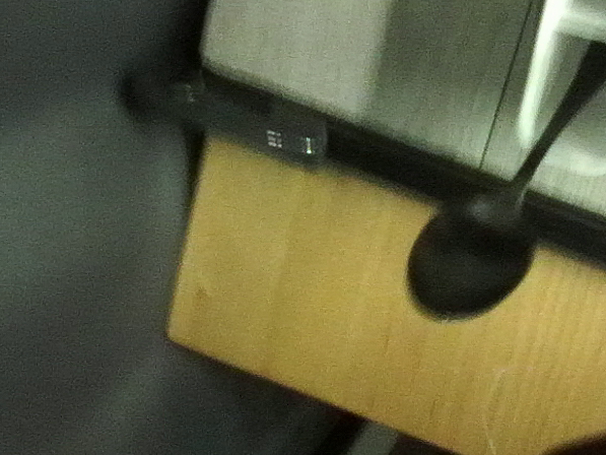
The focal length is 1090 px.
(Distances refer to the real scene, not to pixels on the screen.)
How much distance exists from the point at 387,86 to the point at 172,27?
10.0 cm

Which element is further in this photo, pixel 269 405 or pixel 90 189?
pixel 269 405

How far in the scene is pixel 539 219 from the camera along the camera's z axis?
0.484 metres

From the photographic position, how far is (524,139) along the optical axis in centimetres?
47.4

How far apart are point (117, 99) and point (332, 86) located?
92 millimetres

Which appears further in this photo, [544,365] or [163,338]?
[163,338]

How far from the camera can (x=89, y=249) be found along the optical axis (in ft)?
1.698

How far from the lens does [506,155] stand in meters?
0.483

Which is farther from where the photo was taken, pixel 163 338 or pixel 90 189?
pixel 163 338

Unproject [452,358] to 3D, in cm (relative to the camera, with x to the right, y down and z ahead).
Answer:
(7.2, 6.3, 53.3)

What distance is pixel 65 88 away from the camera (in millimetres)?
472

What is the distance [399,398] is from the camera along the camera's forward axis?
55.1 cm

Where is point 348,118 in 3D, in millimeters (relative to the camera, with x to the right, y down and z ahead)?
(21, -50, 503)

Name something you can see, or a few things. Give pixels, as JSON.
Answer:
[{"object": "black spoon", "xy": [472, 257]}]

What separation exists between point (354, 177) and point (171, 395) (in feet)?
0.573

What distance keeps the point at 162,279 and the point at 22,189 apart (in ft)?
0.400

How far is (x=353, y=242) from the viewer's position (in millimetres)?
529

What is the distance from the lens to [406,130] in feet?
1.627
